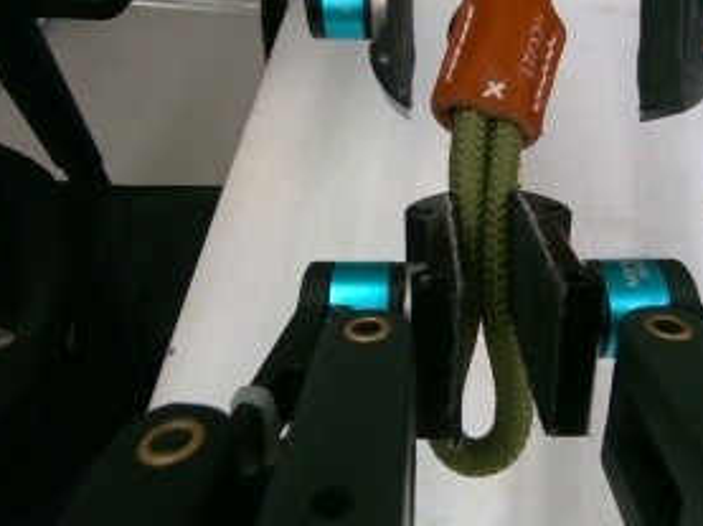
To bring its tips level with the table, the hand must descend thirteen centimetres.
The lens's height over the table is twenty-three centimetres.
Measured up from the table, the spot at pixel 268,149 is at zero centimetres.
